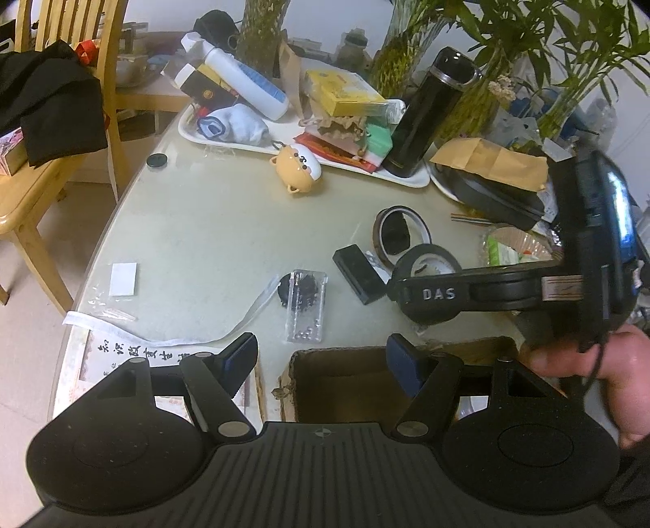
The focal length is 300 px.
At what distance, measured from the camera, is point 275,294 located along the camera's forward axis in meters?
0.302

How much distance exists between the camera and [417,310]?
16.4 centimetres

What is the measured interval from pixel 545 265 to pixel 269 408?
0.230m

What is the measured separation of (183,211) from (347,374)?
0.835 feet

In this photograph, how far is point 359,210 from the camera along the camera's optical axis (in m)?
0.411

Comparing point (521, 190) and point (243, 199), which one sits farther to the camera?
point (521, 190)

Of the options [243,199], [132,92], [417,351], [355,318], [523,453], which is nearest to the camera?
[523,453]

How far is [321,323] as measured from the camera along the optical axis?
29.2 cm

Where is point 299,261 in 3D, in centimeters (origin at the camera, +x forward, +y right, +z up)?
(33.4, -2.6, 1.0)

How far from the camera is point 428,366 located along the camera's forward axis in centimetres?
10.2

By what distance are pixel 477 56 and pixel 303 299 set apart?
651 millimetres

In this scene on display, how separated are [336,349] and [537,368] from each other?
13.5cm

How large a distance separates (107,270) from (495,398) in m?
0.327

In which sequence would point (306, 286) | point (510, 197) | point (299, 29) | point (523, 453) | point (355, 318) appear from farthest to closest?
point (299, 29)
point (510, 197)
point (355, 318)
point (306, 286)
point (523, 453)

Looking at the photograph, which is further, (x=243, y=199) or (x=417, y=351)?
(x=243, y=199)

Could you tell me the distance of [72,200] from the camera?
74.9 centimetres

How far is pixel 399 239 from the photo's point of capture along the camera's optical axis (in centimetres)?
36.1

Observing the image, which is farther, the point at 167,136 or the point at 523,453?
the point at 167,136

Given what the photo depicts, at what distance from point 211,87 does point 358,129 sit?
9.69 inches

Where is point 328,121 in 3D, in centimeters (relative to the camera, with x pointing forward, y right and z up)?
(38.6, 0.8, 20.9)

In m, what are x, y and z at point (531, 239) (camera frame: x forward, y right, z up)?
(0.482, 0.402, 0.060)

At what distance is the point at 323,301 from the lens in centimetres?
31.0

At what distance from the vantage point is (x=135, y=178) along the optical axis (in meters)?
0.327
